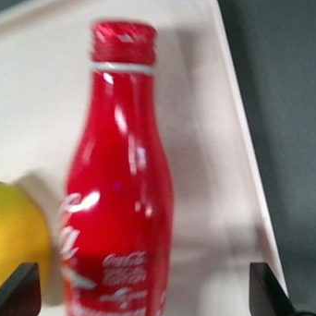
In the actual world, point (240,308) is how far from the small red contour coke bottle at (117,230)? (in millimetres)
82mm
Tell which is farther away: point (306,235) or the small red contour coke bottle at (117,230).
point (306,235)
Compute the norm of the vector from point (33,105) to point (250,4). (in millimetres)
125mm
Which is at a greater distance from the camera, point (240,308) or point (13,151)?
point (13,151)
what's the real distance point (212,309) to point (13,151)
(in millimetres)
141mm
